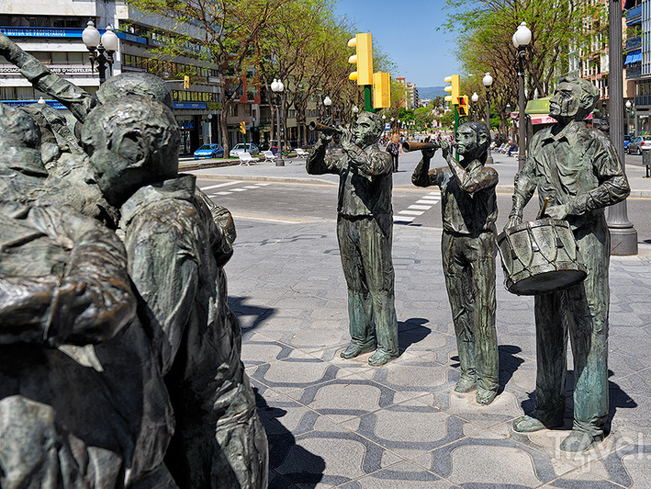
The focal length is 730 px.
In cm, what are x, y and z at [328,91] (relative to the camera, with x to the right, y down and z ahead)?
(24, -1299, 6213)

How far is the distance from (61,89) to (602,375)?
10.7 ft

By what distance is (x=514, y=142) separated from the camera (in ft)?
179

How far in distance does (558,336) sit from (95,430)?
336cm

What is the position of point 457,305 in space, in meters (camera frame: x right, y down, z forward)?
(0.95, 0.44, 5.21)

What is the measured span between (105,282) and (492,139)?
4341 mm

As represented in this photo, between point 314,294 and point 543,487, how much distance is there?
183 inches

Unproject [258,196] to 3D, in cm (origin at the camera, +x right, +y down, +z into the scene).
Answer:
(-194, -140, 2125)

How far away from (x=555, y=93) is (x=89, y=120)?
3.12m

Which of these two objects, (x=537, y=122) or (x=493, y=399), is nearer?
(x=493, y=399)

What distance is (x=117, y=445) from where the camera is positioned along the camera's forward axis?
1.65 metres

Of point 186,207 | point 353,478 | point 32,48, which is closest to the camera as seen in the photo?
point 186,207

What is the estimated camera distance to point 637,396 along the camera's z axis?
195 inches

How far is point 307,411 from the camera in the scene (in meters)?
4.93

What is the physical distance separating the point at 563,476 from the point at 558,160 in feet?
5.76

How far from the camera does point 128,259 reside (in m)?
1.80

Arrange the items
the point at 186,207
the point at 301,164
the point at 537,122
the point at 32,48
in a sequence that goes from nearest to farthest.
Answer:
the point at 186,207, the point at 537,122, the point at 301,164, the point at 32,48

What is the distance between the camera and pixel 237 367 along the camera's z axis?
233 centimetres

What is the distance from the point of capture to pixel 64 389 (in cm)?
157

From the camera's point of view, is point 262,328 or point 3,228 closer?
point 3,228

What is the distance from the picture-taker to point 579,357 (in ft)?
13.8

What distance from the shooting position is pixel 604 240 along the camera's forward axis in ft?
13.5

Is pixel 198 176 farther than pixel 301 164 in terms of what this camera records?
No
